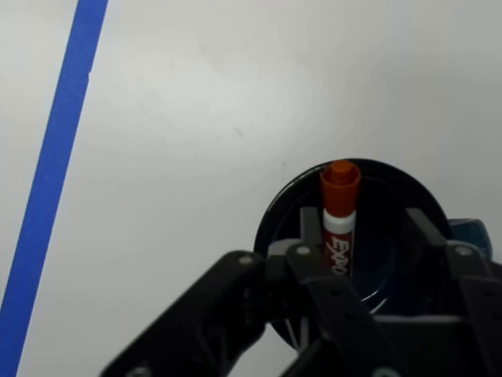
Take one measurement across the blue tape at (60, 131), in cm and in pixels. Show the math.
True size ~ 2.3 cm
Edge pixels: (31, 184), (61, 192)
Size in the image = sqrt((61 - 31)**2 + (192 - 184)**2) = 31 px
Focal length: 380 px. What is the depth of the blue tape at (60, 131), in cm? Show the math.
Depth = focal length * true size / size in the image = 380 * 2.3 / 31 = 28.2 cm
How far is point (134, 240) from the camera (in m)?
0.28
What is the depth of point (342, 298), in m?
0.10
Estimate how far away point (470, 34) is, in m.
0.29
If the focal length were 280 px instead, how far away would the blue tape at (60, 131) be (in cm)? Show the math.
Depth = focal length * true size / size in the image = 280 * 2.3 / 31 = 20.8 cm
